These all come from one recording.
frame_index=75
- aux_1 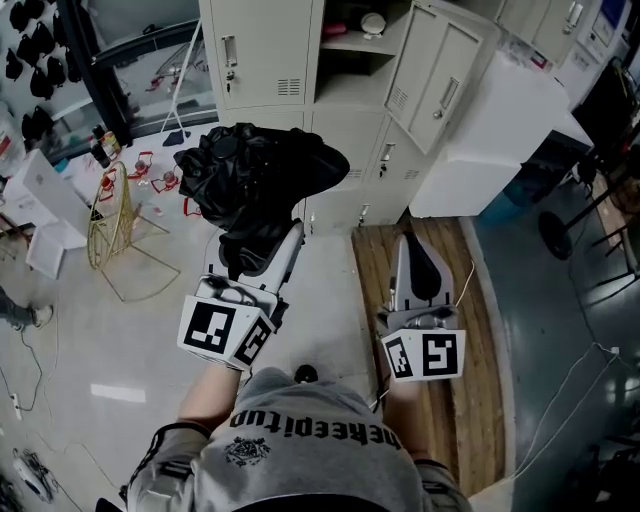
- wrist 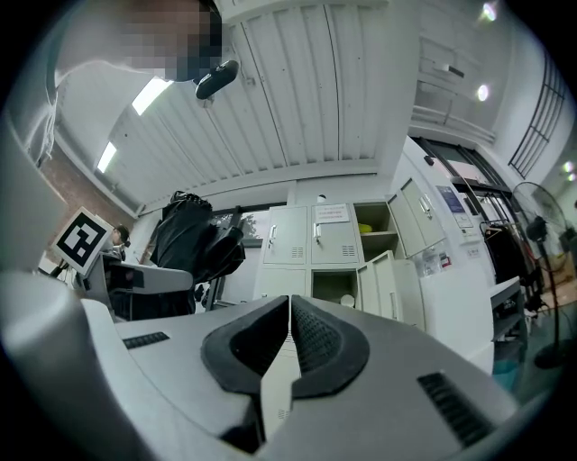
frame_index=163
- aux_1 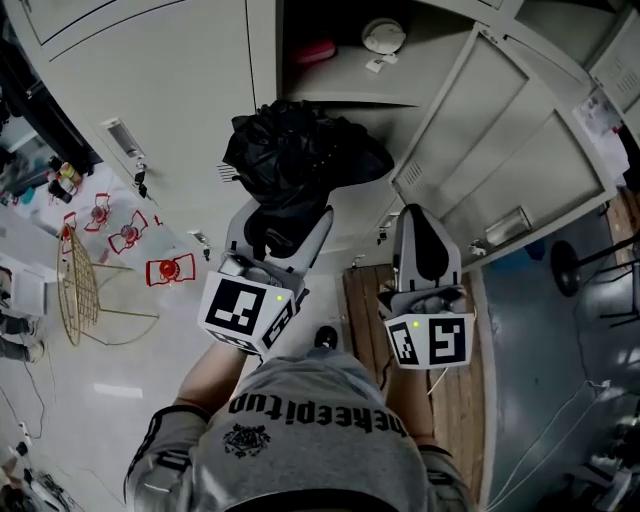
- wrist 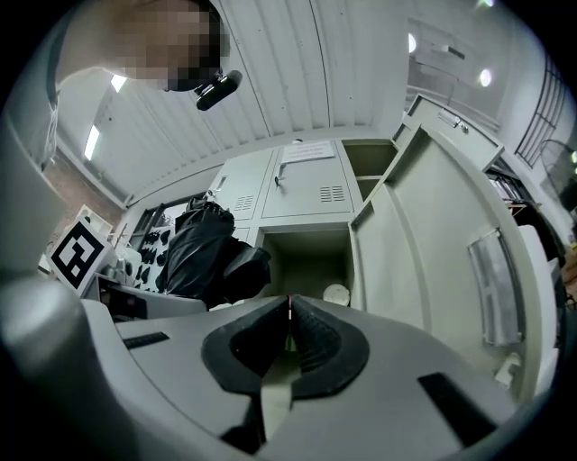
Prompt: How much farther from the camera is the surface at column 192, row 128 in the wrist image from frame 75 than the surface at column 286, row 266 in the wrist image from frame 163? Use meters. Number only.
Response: 0.65

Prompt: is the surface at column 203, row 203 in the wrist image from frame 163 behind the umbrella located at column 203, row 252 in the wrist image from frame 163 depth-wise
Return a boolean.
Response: True

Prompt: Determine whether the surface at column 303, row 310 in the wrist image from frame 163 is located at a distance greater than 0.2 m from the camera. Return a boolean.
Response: False

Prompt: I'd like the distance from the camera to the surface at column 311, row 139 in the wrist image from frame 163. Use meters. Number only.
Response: 1.38

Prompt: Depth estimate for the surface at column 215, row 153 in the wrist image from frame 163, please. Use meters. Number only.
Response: 1.75

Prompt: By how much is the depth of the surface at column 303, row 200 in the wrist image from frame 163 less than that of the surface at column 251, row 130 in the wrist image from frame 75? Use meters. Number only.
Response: 1.06

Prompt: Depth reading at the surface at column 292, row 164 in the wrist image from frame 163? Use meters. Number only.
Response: 0.51

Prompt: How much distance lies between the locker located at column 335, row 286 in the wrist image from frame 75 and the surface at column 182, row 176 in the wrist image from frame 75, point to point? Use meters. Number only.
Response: 3.03

